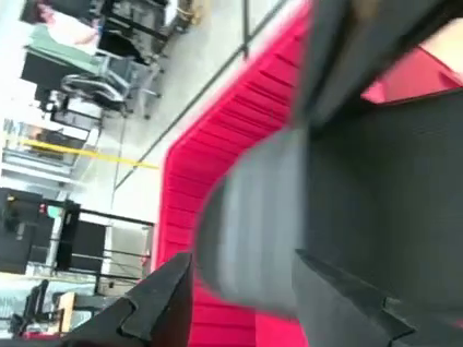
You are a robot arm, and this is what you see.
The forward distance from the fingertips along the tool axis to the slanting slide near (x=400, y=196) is 3 cm.
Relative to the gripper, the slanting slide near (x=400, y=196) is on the right.
